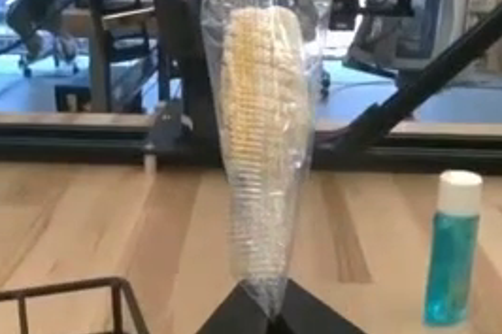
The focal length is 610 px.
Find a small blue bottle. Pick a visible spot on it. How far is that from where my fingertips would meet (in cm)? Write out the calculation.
Where the fingertips would meet: pixel (269, 303), depth ≈ 11.0 cm
Small blue bottle: pixel (459, 193), depth ≈ 33.0 cm
Ahead = object depth − fingertip depth = 33.0 − 11.0 = 22.0 cm
Right of the fingertips ≈ 12.3 cm
Down from the fingertips ≈ -2.1 cm
Straight-line distance = √(ahead² + right² + down²) = √(22.0² + 12.3² + (-2.1)²) = 25.3 cm
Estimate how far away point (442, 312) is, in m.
0.36
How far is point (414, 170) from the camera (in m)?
0.60
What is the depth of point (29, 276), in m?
0.41
